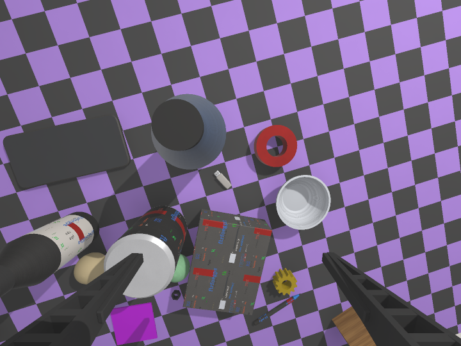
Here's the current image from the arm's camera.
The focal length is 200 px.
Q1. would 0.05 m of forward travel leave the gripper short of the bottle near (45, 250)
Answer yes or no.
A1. yes

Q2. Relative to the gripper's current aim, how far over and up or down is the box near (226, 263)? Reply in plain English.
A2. Move 0.007 m left and 0.122 m down.

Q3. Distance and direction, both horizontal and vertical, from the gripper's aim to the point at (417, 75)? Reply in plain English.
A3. You'd go 0.300 m right and 0.150 m up.

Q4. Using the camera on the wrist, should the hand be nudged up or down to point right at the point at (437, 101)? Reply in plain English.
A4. Shift up.

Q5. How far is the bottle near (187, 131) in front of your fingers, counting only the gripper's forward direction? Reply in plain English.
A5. I'd say 0.024 m.

